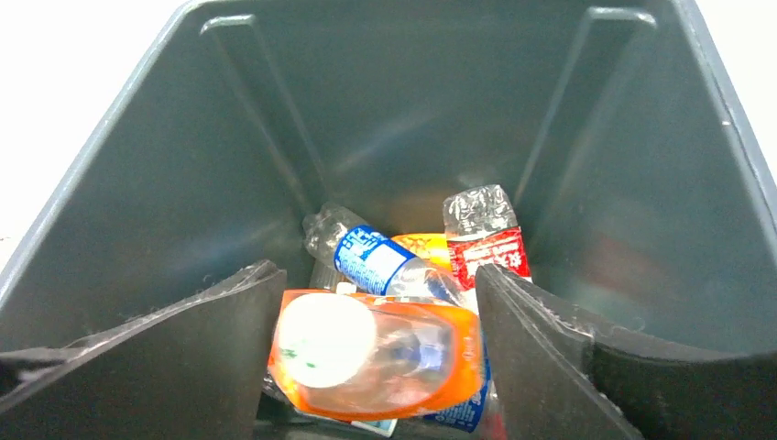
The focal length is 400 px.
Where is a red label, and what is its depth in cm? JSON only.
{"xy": [497, 249], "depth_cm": 35.6}
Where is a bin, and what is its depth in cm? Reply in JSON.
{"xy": [370, 104], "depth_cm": 32.3}
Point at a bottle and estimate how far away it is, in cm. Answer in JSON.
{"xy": [355, 249], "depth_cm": 37.4}
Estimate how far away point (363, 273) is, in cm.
36.6
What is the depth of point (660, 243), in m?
0.213
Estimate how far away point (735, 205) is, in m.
0.164
